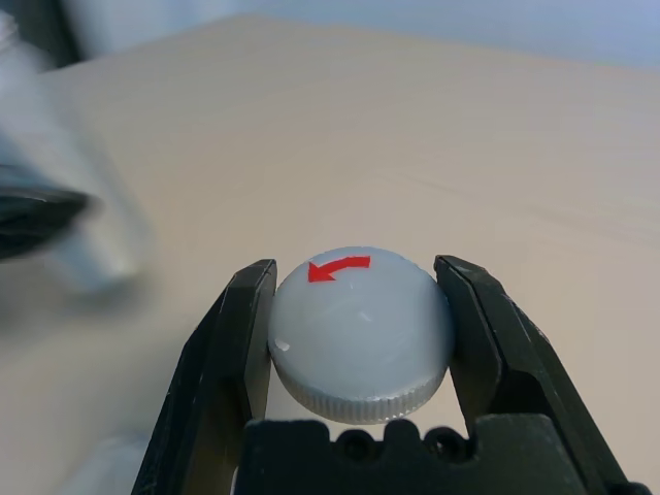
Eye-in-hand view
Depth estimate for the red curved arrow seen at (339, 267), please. about 11.5 cm
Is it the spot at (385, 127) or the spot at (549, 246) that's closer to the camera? the spot at (549, 246)
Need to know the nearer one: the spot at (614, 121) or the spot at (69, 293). the spot at (69, 293)
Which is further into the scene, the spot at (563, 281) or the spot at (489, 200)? the spot at (489, 200)
